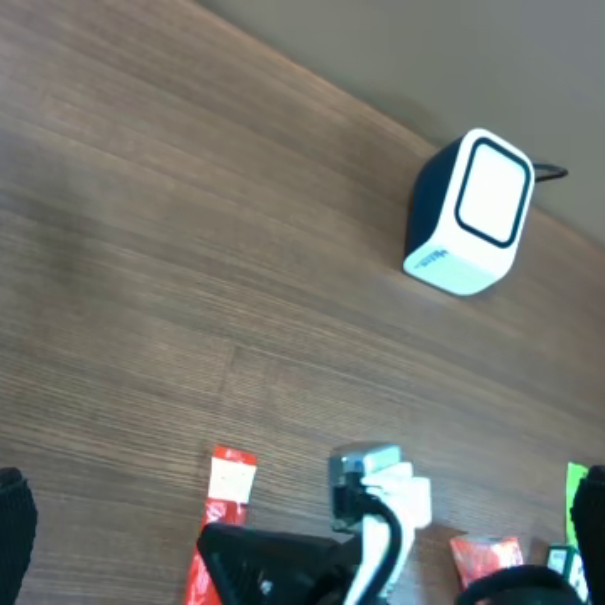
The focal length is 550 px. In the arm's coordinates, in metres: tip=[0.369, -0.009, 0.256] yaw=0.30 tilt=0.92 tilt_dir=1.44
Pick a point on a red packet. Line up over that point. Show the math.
Red packet: at (483, 555)
Spot straight below the gripper: (82, 499)
Error right in the picture ≈ 0.284 m
Error up in the picture ≈ -0.037 m
Picture right, in the arm's axes = (cos(yaw), sin(yaw)) = (cos(0.30), sin(0.30)) = (0.955, 0.296)
Picture up, in the arm's axes = (-sin(yaw), cos(yaw)) = (-0.296, 0.955)
Move = error right × picture right + error up × picture up = 0.284 × (0.955, 0.296) + (-0.037) × (-0.296, 0.955) = (0.282, 0.049) m
Target = tip + move = (0.369, -0.009) + (0.282, 0.049) = (0.651, 0.040) m
Length of the move = √(0.282² + 0.049²) = 0.286 m
Lined up to begin with (within 0.02 m)? 0.286 ≥ 0.02, so no
